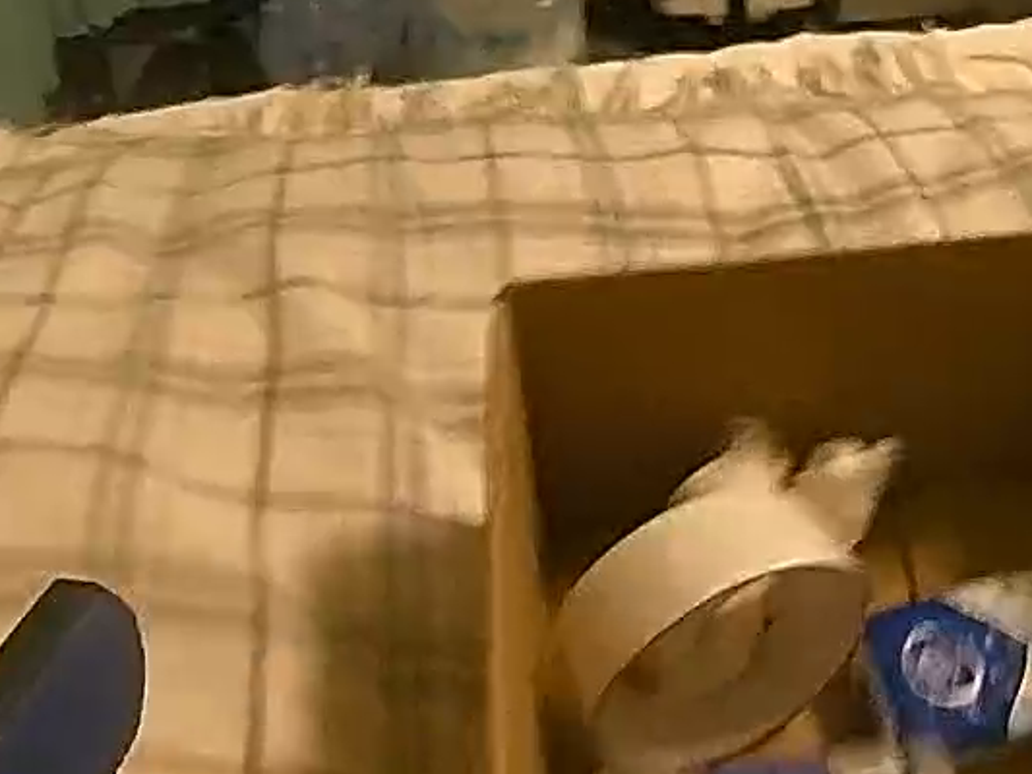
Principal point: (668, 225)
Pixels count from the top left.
**How is the tape roll positioned relative to the camera? Give its x, y, z in centimeters, where the axes are x right, y down, z forward.**
(2.7, 9.2, 30.3)

